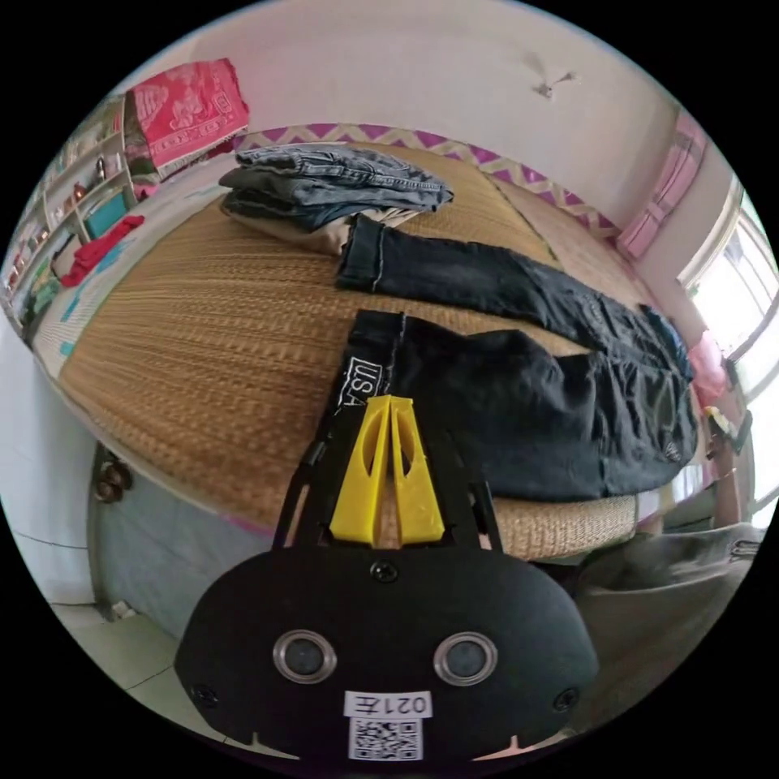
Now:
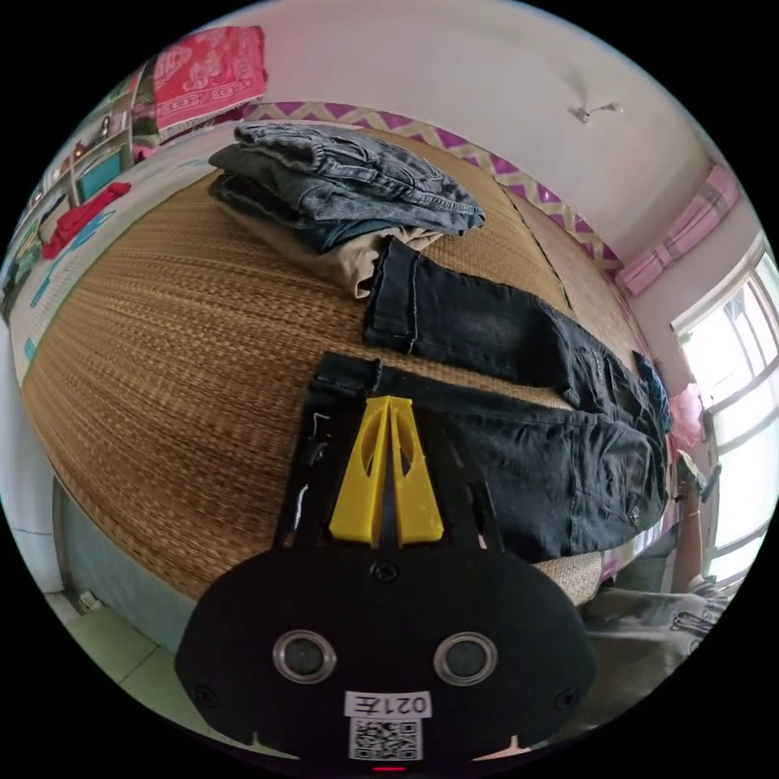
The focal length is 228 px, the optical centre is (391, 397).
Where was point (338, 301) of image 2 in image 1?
[330, 264]
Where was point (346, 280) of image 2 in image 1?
[332, 245]
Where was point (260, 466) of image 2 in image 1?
[268, 368]
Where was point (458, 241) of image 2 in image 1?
[433, 216]
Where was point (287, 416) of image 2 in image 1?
[291, 334]
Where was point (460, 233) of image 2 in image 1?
[433, 209]
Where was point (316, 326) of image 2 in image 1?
[312, 279]
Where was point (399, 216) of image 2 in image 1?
[369, 197]
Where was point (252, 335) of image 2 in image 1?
[266, 292]
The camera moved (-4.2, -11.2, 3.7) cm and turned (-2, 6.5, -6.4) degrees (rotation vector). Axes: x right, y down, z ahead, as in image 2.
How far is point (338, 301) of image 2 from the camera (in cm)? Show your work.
In image 1: (330, 264)
Lens distortion: too large to triangulate
Estimated depth ≈ 25.1 cm
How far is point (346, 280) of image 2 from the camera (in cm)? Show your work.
In image 1: (332, 245)
Lens distortion: too large to triangulate
Estimated depth ≈ 23.1 cm
